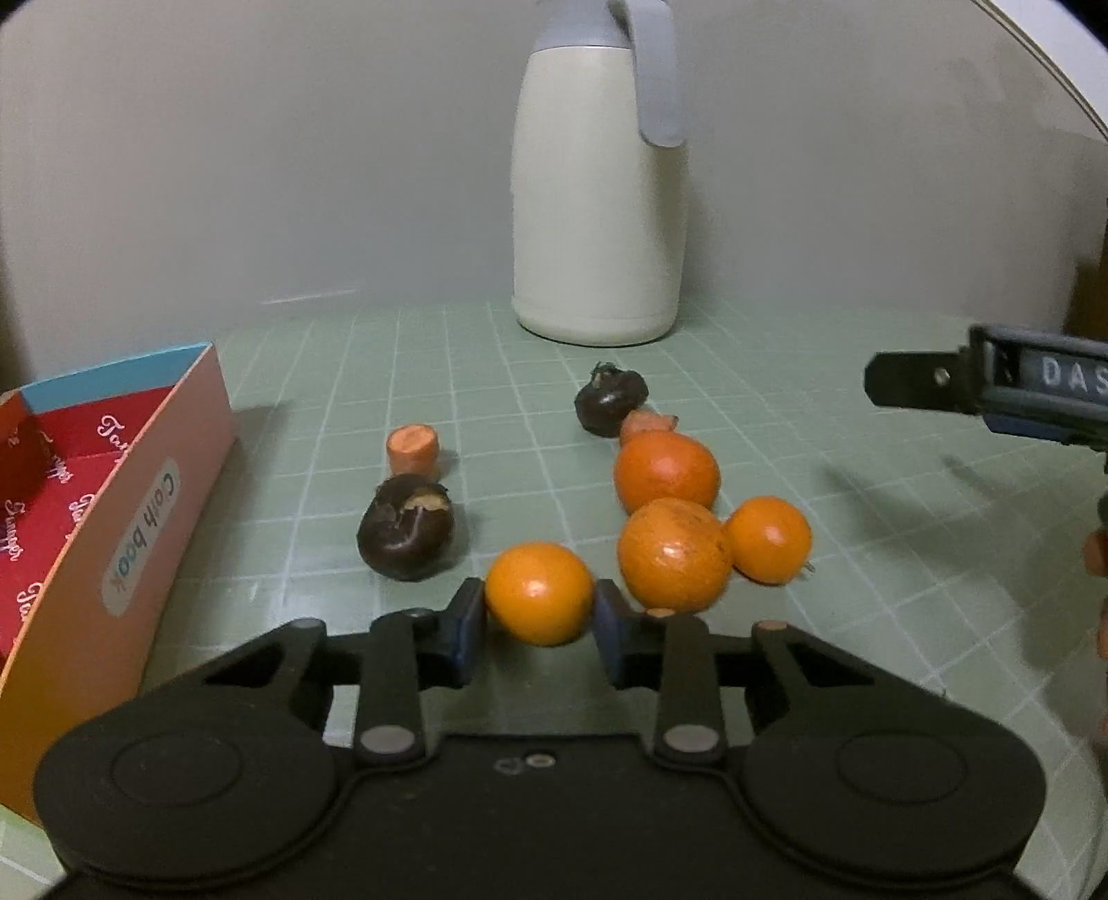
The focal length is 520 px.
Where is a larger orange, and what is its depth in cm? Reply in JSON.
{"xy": [674, 554], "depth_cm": 14.8}
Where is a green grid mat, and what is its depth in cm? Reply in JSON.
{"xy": [866, 554], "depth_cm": 18.7}
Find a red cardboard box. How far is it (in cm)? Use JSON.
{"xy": [132, 527], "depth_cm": 13.8}
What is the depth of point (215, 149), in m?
0.33
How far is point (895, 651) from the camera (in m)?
0.15
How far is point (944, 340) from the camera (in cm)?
43.7
